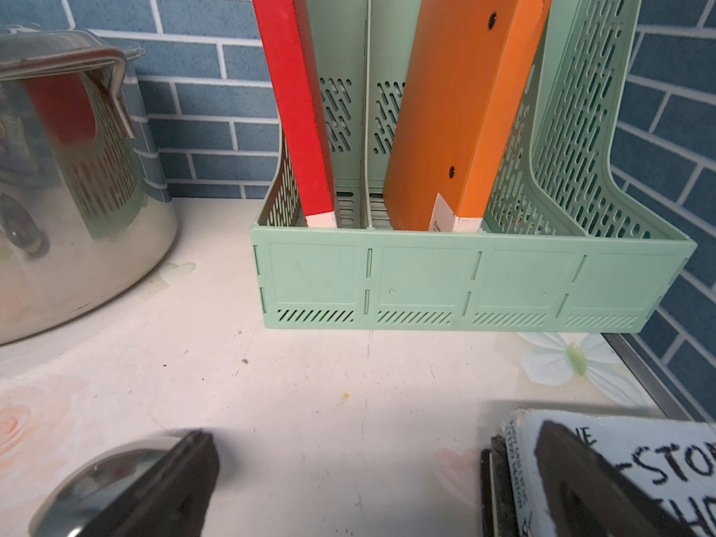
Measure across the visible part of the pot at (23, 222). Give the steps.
Real size ≈ 20.2 cm
Edge pixels: (29, 31), (29, 335)
Size in the image = 335 − 31 = 304 px
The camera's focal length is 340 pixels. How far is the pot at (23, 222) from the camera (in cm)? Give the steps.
Depth = focal length × real size ÷ size in the image = 340 × 20.2 ÷ 304 = 22.6 cm
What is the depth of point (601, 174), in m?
0.325
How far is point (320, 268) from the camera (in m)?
0.253
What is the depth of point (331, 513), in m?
0.184
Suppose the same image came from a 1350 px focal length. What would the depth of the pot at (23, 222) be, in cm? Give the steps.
Depth = focal length × real size ÷ size in the image = 1350 × 20.2 ÷ 304 = 89.7 cm
